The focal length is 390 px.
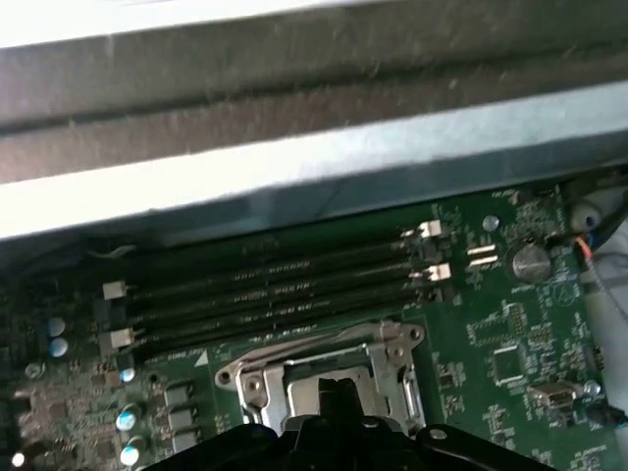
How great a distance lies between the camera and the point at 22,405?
0.564ft

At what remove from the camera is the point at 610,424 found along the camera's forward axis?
0.19 m

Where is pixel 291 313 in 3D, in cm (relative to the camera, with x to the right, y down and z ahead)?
(-1.1, 3.5, 18.6)

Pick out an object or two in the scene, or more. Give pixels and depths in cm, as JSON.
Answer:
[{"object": "case wall", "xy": [294, 157], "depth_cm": 4.2}, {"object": "cover", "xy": [392, 342], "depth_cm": 18.6}]

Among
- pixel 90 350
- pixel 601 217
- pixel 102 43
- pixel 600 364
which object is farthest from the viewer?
pixel 601 217

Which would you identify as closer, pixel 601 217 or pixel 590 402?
pixel 590 402

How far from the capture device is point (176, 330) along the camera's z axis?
7.07 inches

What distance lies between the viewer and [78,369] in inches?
6.91

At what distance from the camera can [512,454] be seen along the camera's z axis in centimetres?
9.6

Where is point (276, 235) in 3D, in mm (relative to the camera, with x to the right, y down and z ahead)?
(-18, -2, 189)

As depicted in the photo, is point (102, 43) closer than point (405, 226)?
Yes

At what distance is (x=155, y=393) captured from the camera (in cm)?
17.8

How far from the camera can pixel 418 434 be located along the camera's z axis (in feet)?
0.35

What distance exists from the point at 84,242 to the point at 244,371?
87mm

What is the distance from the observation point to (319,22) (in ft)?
0.14

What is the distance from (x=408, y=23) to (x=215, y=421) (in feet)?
0.60

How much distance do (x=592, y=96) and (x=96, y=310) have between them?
193mm

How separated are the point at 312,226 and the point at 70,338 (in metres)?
0.12
